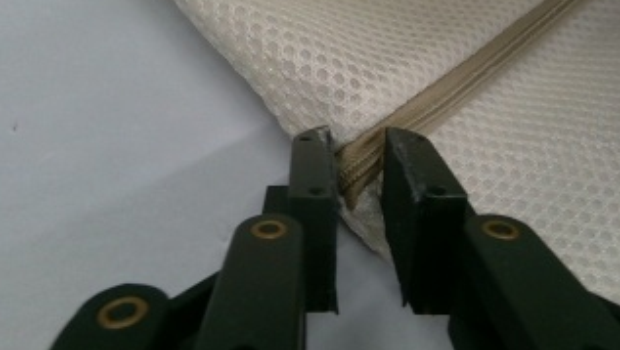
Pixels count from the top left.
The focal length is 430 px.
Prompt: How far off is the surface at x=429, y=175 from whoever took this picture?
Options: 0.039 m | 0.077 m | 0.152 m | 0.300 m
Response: 0.077 m

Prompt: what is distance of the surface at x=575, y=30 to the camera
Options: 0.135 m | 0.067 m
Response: 0.135 m

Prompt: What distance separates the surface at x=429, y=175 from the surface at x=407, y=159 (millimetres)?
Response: 6 mm

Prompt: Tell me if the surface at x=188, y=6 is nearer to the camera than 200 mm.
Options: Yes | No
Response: Yes

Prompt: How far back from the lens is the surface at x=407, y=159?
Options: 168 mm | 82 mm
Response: 82 mm

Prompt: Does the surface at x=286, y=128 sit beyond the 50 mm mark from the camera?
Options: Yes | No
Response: Yes

